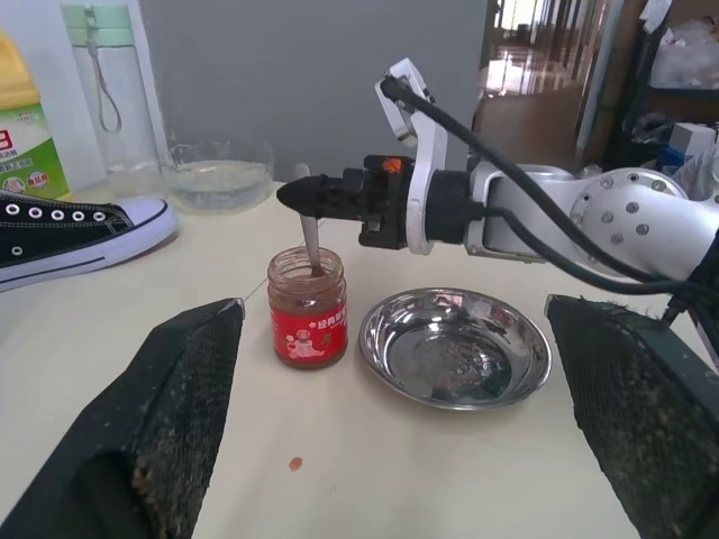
pixel of the round steel dish: (454, 362)
range the spot at (85, 170) to the spoon at (310, 239): 550 millimetres
camera-to-spot at (416, 143) distance: 275 millimetres
open jam jar visible: Yes
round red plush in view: No
farther from camera (the spot at (98, 221) vs the reddish jam): The spot at (98, 221)
